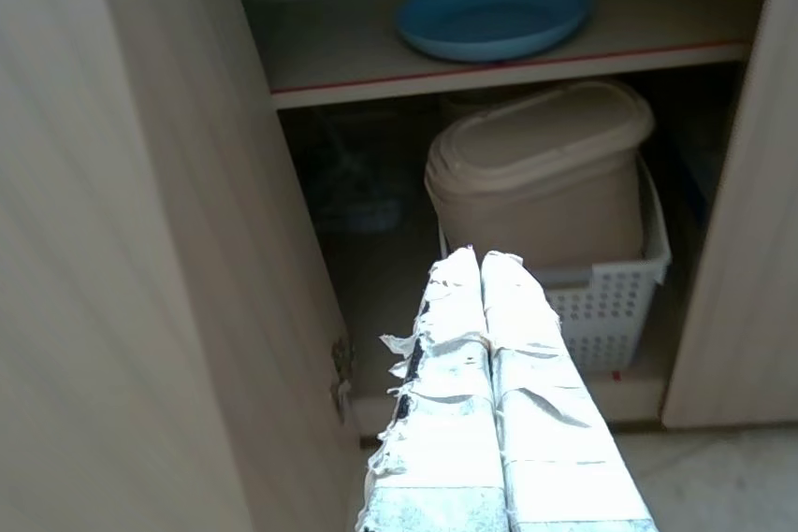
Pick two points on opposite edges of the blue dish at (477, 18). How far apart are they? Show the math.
Physical span ≈ 19.4 cm
Opposite edges: (399, 27), (591, 6)
Span in the image = √((591 − 399)² + (27 − 6)²) = 193 px
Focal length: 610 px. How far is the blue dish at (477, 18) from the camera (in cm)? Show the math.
Depth = focal length × physical span ÷ span in the image = 610 × 19.4 ÷ 193 = 61.3 cm
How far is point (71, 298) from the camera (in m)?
0.309
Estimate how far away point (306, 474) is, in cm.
62.5
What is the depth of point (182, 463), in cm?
40.4
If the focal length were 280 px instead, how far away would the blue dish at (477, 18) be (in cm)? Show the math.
Depth = focal length × physical span ÷ span in the image = 280 × 19.4 ÷ 193 = 28.1 cm
